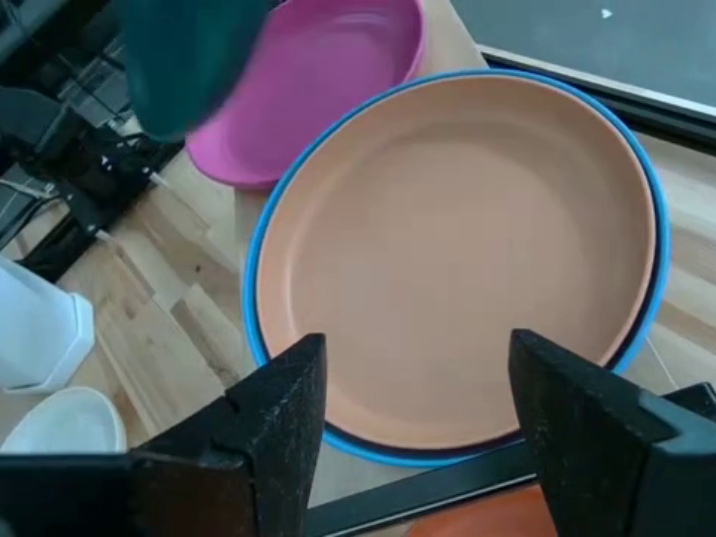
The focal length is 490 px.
- The surface at (569, 303): less than 110 millimeters from camera? Yes or no?
- No.
- i need the depth for the surface at (592, 328)
[millimetres]
- 185 millimeters.
- Point to a blue plate, then give the depth in millimetres.
- (666, 255), 174 millimeters
